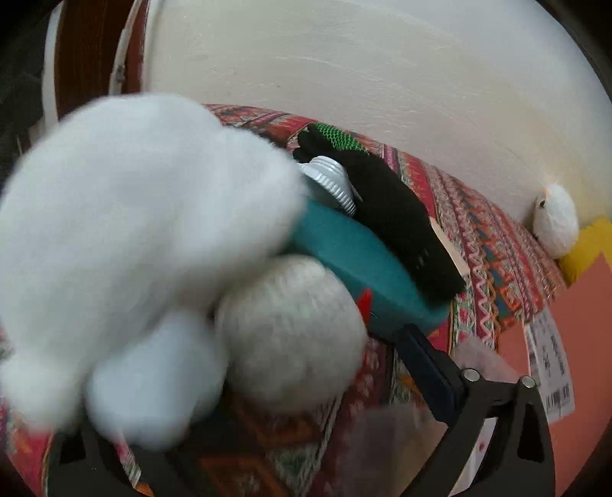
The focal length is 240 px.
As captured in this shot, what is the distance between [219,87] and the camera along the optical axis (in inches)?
17.87

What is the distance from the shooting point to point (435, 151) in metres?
0.429

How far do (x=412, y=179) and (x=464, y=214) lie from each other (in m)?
0.095

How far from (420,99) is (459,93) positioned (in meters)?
0.099

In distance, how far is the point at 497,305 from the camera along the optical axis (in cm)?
17.1

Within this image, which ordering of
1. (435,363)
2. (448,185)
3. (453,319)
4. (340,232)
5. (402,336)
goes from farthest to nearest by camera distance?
(448,185) → (453,319) → (340,232) → (402,336) → (435,363)

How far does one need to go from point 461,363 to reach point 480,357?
0.88 inches

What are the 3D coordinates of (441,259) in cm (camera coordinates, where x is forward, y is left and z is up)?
(11.8, -8.1, 0.1)

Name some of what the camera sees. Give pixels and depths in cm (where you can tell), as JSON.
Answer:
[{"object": "orange container", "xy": [581, 344]}, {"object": "teal bottle", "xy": [356, 260], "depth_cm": 11.6}, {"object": "black brush", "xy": [394, 214], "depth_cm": 12.7}]

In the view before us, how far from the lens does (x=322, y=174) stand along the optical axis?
13.6 cm

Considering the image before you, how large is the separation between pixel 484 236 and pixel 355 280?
277mm

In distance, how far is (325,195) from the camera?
13.5 centimetres

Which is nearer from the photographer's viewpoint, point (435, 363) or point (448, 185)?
point (435, 363)

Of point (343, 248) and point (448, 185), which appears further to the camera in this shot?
point (448, 185)

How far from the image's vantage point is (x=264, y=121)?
1.136 feet

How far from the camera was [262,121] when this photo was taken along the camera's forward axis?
34.5 centimetres

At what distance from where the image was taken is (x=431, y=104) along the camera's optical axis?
14.25 inches

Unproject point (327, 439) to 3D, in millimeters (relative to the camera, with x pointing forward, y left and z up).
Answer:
(88, -13, -85)
